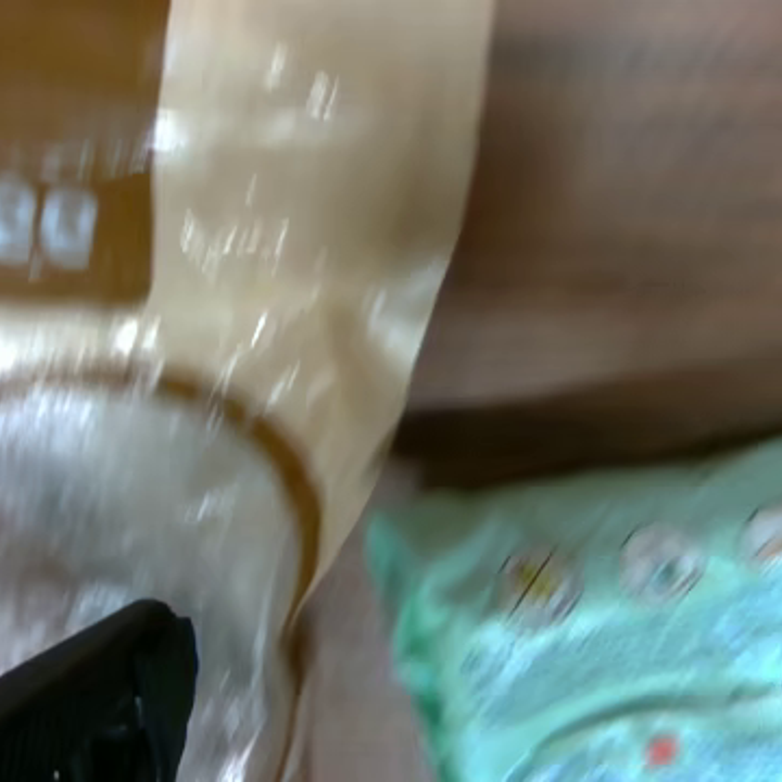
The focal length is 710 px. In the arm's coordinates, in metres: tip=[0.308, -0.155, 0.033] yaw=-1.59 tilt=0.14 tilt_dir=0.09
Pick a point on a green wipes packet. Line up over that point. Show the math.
Green wipes packet: pixel (602, 594)
Where the gripper would land: (478, 556)
Gap right in the image ≈ 0.020 m
Gap up in the image ≈ -0.008 m
Image right, in the arm's axes = (cos(yaw), sin(yaw)) = (cos(-1.59), sin(-1.59)) = (-0.019, -1.000)
Image up, in the arm's axes = (-sin(yaw), cos(yaw)) = (1.000, -0.019)
Move = gap right × image right + gap up × image up = 0.020 × (-0.019, -1.000) + (-0.008) × (1.000, -0.019) = (-0.008, -0.020) m
Goal = tip + move = (0.308, -0.155) + (-0.008, -0.020) = (0.300, -0.175) m
Distance to move = √((-0.008)² + (-0.020)²) = 0.022 m
Lined up to begin with (within 0.02 m)? 0.022 ≥ 0.02, so no
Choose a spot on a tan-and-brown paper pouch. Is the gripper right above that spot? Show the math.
Tan-and-brown paper pouch: pixel (124, 192)
Where the gripper would land: (478, 556)
Gap right in the image ≈ -0.050 m
Gap up in the image ≈ 0.057 m
Image right, in the arm's axes = (cos(yaw), sin(yaw)) = (cos(-1.59), sin(-1.59)) = (-0.019, -1.000)
Image up, in the arm's axes = (-sin(yaw), cos(yaw)) = (1.000, -0.019)
Move = gap right × image right + gap up × image up = -0.050 × (-0.019, -1.000) + 0.057 × (1.000, -0.019) = (0.058, 0.049) m
Goal = tip + move = (0.308, -0.155) + (0.058, 0.049) = (0.366, -0.106) m
Distance to move = √(0.058² + 0.049²) = 0.076 m
Lined up (within 0.02 m)? 0.076 ≥ 0.02, so no
